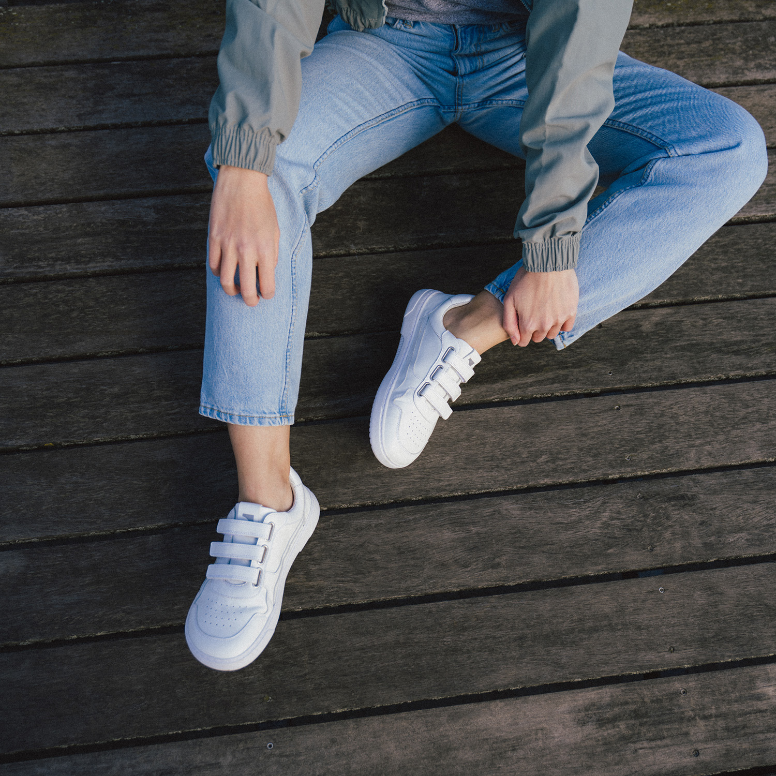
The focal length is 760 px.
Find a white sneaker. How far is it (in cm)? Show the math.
Pixel: (248, 579)
Opposite edges: (207, 664), (297, 475)
Span in pixels = √((297 - 207)² + (664 - 475)²) = 209 px
True span ≈ 27.3 cm
Depth = focal length · true span / span in pixels = 760 · 27.3 / 209 = 99.3 cm
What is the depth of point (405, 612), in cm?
108.8
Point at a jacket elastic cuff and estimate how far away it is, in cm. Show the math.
Pixel: (243, 149)
Opposite edges: (212, 140), (274, 156)
Span in pixels = √((274 - 212)² + (156 - 140)²) = 64 px
True span ≈ 7.2 cm
Depth = focal length · true span / span in pixels = 760 · 7.2 / 64 = 85.5 cm
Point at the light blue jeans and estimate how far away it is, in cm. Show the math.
Pixel: (487, 95)
Opposite edges: (207, 274), (746, 115)
Span in pixels = √((746 - 207)² + (274 - 115)²) = 562 px
True span ≈ 74.7 cm
Depth = focal length · true span / span in pixels = 760 · 74.7 / 562 = 101.0 cm
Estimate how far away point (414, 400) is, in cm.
108.3
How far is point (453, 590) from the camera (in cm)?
110.3
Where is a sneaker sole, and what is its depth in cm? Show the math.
Pixel: (276, 608)
Opposite edges: (219, 670), (319, 505)
Span in pixels = √((319 - 219)² + (670 - 505)²) = 193 px
True span ≈ 25.5 cm
Depth = focal length · true span / span in pixels = 760 · 25.5 / 193 = 100.4 cm
